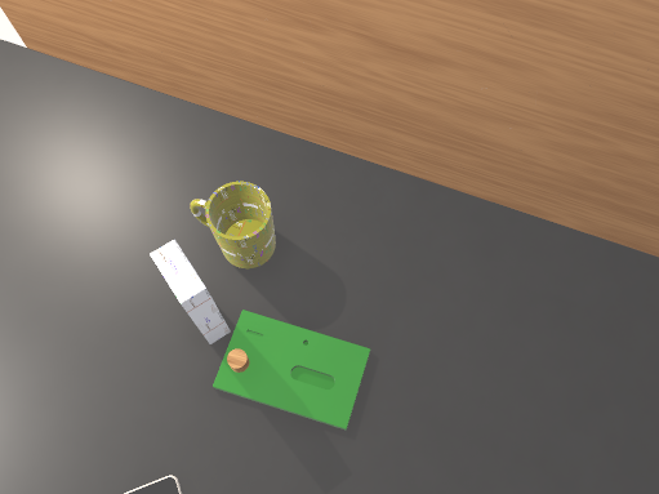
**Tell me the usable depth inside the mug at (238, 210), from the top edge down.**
99 mm

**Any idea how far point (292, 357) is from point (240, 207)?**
213 mm

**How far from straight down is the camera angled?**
22°

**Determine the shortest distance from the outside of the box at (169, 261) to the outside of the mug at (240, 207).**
48 mm

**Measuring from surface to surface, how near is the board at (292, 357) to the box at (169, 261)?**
6 mm

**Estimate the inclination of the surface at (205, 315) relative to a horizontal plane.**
90°

